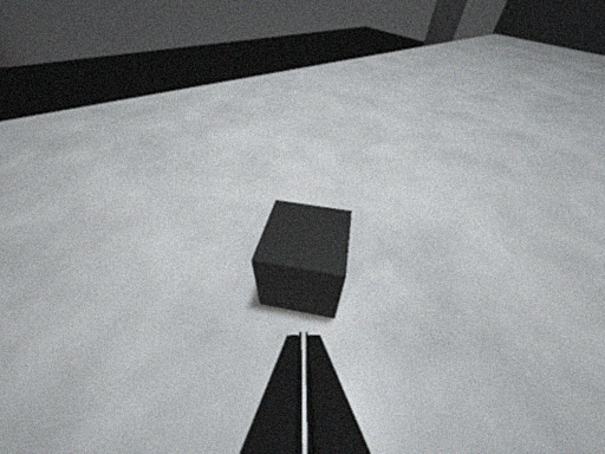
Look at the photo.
is the camera less than 300 millimetres away from the block at (x=303, y=258)
Reply YES or NO.
Answer: YES
depth of pixel (x=514, y=229)
In mm, please. Leave out the unit.
Answer: 267
depth from camera for pixel (x=245, y=109)
In mm, please. Leave out the unit.
Answer: 453
If I'm looking through this camera, how far away is pixel (x=136, y=399) (mm)? Leave out the unit.
Answer: 159
How far away from the viewer does pixel (x=541, y=170) sit (mm)? Leave out the unit.
Answer: 343
Pixel (x=468, y=177) and pixel (x=332, y=331): which is further from the camera?
Answer: pixel (x=468, y=177)
So how far away from us is pixel (x=57, y=363) in this picture (mm)? Leave out the unit.
Answer: 172
how far away is the block at (x=303, y=258) from pixel (x=245, y=109)
In mm, please. Leave out the unit.
Answer: 380
